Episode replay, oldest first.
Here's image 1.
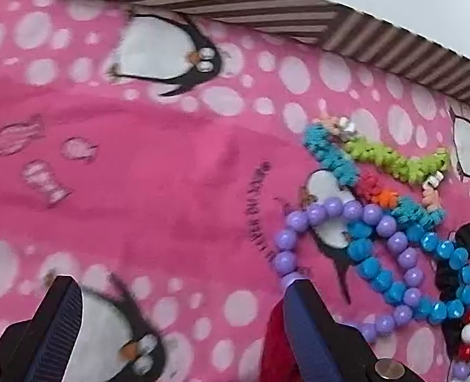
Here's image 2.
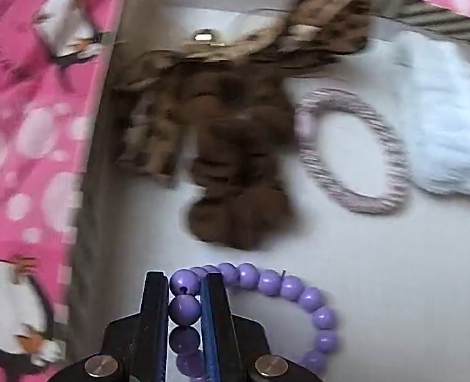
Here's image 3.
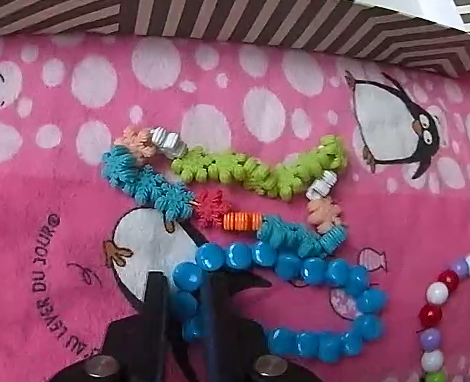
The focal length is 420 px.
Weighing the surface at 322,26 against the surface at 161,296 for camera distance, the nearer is the surface at 161,296.
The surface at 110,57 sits 6 in from the camera.
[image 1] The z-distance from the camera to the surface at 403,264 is 7 in.
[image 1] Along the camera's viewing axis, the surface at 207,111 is 7 in out.
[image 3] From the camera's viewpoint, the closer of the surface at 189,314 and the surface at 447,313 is the surface at 189,314.
